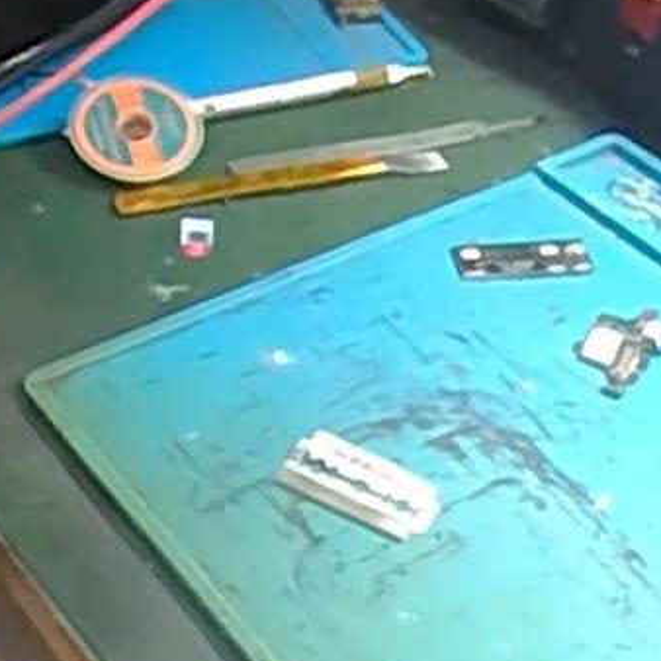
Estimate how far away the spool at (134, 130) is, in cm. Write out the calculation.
Edge pixels: (64, 130), (205, 130)
Actual span ≈ 5.0 cm
Apparent span = 205 − 64 = 141 px
Focal length ≈ 1320 px
Depth = focal length × actual span / apparent span = 1320 × 5.0 / 141 = 46.8 cm
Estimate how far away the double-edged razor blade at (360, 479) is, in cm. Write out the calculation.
Edge pixels: (290, 450), (434, 521)
Actual span ≈ 4.4 cm
Apparent span = √((434 − 290)² + (521 − 450)²) = 161 px
Depth = focal length × actual span / apparent span = 1320 × 4.4 / 161 = 36.1 cm
